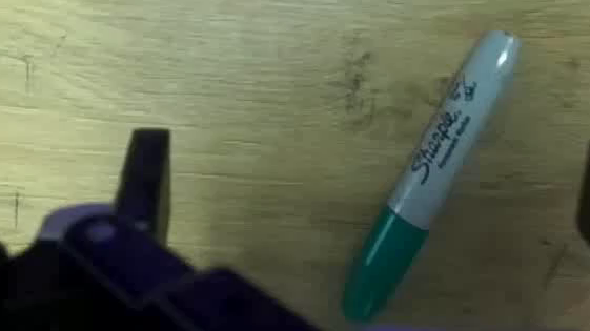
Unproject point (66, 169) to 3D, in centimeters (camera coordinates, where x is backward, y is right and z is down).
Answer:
(-34.3, -10.3, 0.2)

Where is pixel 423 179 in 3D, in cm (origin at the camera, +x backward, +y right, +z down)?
(-33.1, 5.3, 0.5)

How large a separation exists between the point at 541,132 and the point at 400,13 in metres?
0.08

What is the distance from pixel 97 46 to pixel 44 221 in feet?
0.26

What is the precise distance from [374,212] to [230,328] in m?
0.27

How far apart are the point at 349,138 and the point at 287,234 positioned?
53 mm

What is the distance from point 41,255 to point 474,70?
240 millimetres

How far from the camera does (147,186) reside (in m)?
0.13

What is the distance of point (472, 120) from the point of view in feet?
1.06

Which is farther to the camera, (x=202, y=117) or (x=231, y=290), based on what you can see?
(x=202, y=117)

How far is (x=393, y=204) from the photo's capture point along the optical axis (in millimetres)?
338

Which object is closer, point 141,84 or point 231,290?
point 231,290

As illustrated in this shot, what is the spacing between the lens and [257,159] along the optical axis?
1.130 ft

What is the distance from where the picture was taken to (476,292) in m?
0.37

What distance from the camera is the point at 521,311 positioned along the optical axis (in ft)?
1.22

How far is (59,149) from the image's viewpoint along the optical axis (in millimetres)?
340

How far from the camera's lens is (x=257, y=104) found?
337 mm

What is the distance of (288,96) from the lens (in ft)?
1.10

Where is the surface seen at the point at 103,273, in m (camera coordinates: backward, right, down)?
(-0.106, -0.026, 0.015)

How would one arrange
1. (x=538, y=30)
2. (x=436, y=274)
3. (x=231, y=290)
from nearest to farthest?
(x=231, y=290), (x=538, y=30), (x=436, y=274)

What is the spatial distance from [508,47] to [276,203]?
4.69 inches

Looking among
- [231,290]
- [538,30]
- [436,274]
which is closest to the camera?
[231,290]
